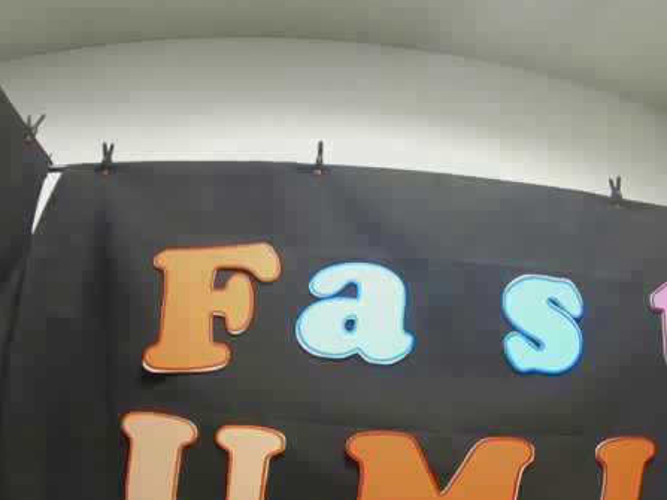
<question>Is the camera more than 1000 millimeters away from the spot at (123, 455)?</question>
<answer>No</answer>
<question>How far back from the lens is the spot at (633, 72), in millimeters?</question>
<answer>2343 millimeters from the camera.</answer>
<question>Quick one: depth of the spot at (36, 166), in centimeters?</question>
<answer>Close to 105.0 centimeters.</answer>
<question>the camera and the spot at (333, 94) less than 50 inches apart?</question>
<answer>No</answer>
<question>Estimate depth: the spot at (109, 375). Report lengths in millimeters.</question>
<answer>Around 817 millimeters.</answer>
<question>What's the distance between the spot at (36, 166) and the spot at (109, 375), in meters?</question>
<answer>Best guess: 0.681 meters.</answer>
